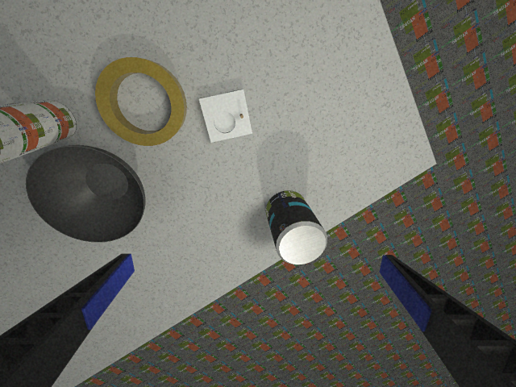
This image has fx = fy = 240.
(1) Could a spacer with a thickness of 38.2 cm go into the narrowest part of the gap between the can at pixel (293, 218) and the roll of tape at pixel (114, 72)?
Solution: No.
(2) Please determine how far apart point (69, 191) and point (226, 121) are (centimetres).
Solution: 25.5 cm.
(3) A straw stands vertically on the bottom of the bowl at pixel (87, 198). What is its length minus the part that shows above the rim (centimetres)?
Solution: 5.7 cm.
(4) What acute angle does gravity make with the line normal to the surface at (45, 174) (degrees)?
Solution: 61°.
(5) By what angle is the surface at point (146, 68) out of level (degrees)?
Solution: 0°.
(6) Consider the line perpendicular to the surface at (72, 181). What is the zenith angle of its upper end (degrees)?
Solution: 42°.
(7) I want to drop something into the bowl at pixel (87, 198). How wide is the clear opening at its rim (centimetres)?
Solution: 14.1 cm.
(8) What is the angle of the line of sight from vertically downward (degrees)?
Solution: 26°.
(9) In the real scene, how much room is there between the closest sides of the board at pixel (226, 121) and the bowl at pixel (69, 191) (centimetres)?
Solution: 11.1 cm.
